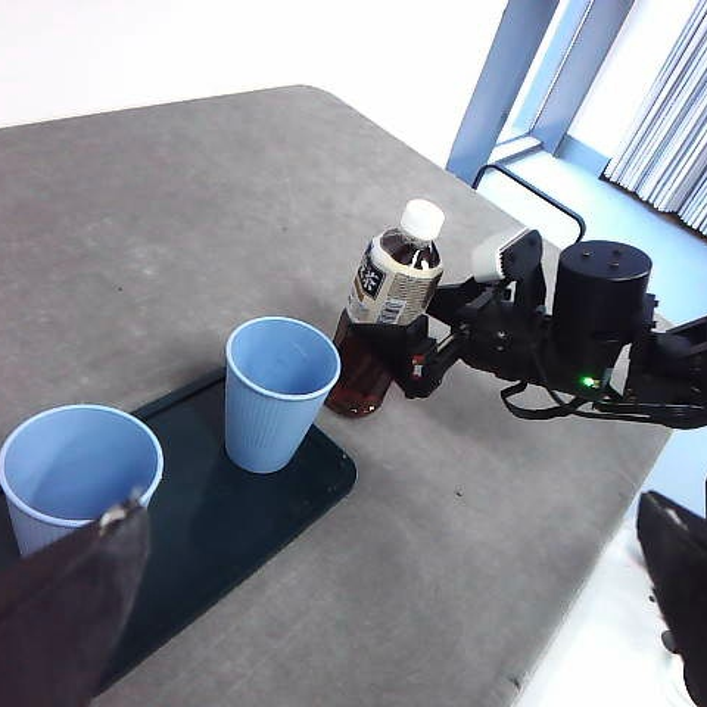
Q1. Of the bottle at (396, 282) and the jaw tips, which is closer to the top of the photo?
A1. The bottle at (396, 282).

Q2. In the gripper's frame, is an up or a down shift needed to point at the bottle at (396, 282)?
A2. Down.

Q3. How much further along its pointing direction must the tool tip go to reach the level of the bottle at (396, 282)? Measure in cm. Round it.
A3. 41 centimeters.

